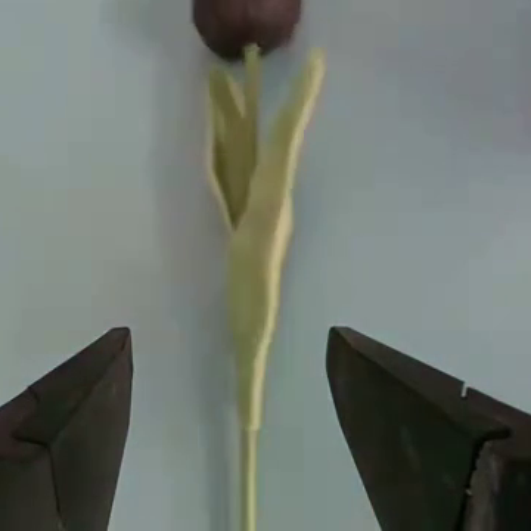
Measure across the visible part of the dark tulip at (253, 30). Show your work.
True span ≈ 3.2 cm
Endpoints: (198, 30), (294, 30)
Span in pixels = 294 - 198 = 96 px
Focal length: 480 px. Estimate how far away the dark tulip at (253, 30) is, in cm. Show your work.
Depth = focal length * true span / span in pixels = 480 * 3.2 / 96 = 16.0 cm
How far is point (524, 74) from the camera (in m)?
0.152
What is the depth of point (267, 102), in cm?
16.3
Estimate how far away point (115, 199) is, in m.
0.165
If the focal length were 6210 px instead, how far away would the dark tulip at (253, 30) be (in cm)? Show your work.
Depth = focal length * true span / span in pixels = 6210 * 3.2 / 96 = 207.0 cm
